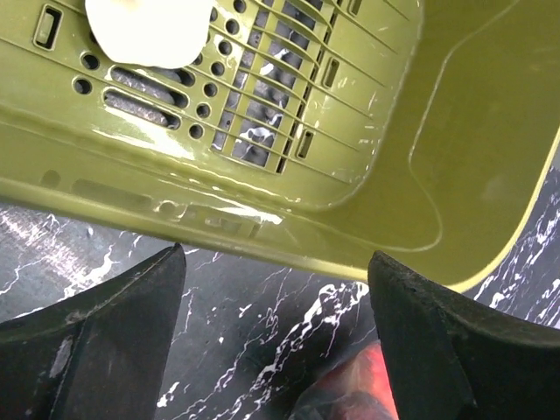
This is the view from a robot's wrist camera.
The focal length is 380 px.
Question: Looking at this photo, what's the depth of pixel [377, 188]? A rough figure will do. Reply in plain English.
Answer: It's about 34 centimeters away.

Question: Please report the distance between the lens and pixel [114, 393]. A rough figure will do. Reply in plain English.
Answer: The camera is 9 centimeters from pixel [114, 393].

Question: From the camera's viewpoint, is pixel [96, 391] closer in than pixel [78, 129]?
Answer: Yes.

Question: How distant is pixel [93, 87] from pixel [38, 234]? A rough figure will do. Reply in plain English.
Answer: Close to 11 centimeters.

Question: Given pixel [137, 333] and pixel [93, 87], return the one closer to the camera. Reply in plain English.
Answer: Pixel [137, 333] is closer to the camera.

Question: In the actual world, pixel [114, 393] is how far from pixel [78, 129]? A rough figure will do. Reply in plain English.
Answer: Around 19 centimeters, point to point.

